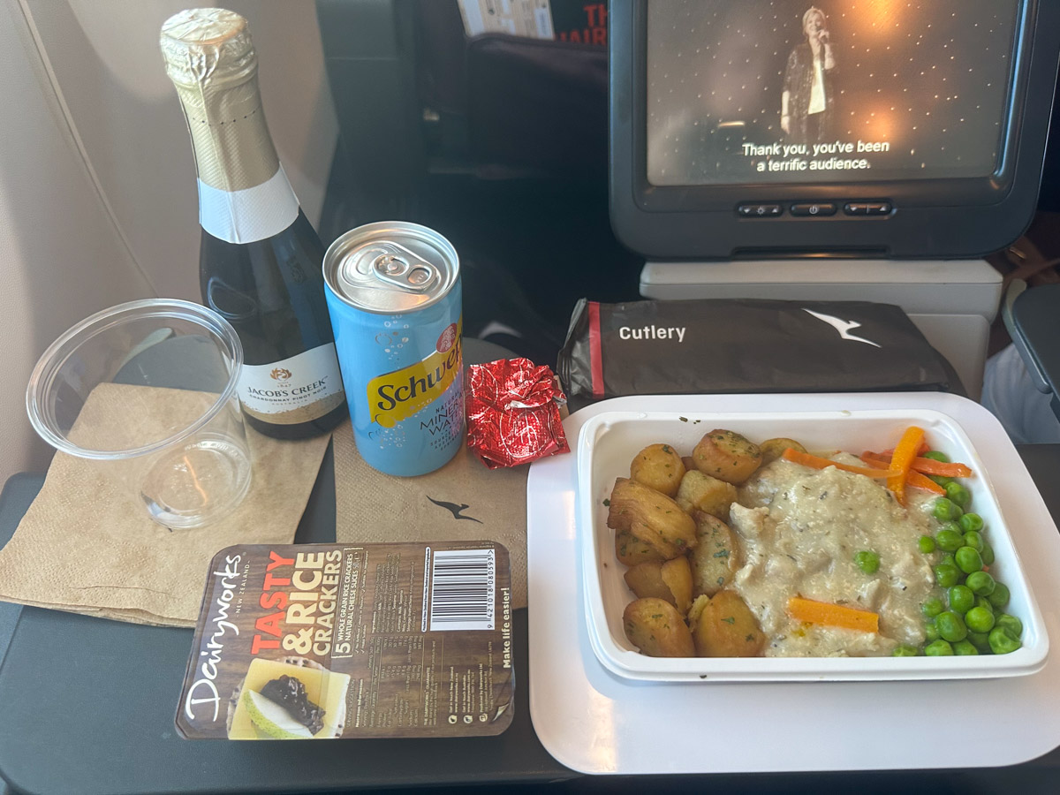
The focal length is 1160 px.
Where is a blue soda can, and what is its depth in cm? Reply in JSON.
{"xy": [399, 344], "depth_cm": 42.5}
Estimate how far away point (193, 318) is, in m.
0.466
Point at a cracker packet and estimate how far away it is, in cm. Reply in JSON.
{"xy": [351, 642], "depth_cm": 41.3}
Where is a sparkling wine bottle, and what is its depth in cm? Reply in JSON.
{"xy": [253, 231], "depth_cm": 44.9}
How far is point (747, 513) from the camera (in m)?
0.450
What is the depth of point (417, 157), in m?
0.609
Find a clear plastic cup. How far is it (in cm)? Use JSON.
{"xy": [150, 407], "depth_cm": 49.4}
